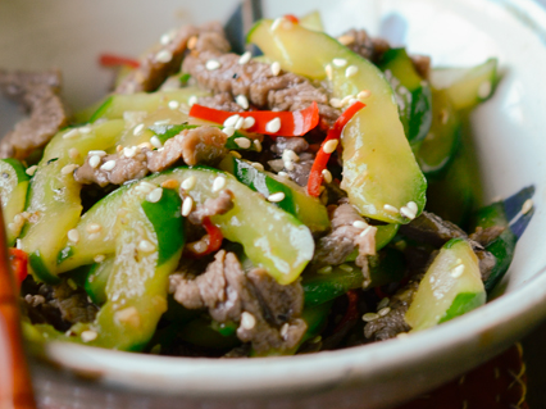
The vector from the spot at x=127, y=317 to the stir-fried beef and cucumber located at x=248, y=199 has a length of 4 centimetres.
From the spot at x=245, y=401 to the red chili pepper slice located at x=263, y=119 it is 9 centimetres.
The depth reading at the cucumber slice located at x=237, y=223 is 32 centimetres.
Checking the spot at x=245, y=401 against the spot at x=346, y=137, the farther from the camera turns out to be the spot at x=346, y=137.
